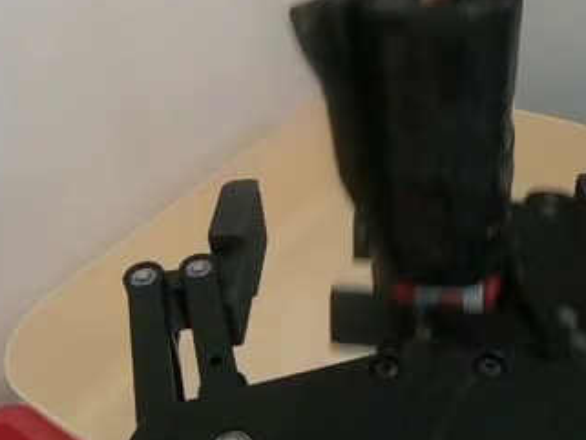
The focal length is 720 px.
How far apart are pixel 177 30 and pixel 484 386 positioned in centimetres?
39.4

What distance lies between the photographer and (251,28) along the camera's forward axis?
1.731ft

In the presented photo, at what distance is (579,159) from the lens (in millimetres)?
530

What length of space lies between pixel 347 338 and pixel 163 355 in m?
0.107

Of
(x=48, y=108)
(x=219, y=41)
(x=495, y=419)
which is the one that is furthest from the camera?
(x=219, y=41)

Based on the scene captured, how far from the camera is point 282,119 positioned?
1.956 ft

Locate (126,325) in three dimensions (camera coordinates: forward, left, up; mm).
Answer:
(472, 101, -64)

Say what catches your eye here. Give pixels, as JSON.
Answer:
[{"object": "narrow red-and-white label band", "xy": [446, 294]}, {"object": "bag", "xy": [426, 103]}]

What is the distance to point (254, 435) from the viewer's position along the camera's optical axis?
0.131 meters

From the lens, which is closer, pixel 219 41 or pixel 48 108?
pixel 48 108

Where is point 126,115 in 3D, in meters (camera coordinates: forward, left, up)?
(0.477, 0.106, 0.068)

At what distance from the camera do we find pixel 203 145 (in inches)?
21.13

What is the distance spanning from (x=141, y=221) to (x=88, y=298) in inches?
3.28

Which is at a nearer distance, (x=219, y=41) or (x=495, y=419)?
(x=495, y=419)

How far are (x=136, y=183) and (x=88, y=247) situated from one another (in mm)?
52

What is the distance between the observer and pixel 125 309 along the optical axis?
0.471 m

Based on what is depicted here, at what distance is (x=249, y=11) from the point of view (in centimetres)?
51.9

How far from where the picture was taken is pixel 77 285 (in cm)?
44.6
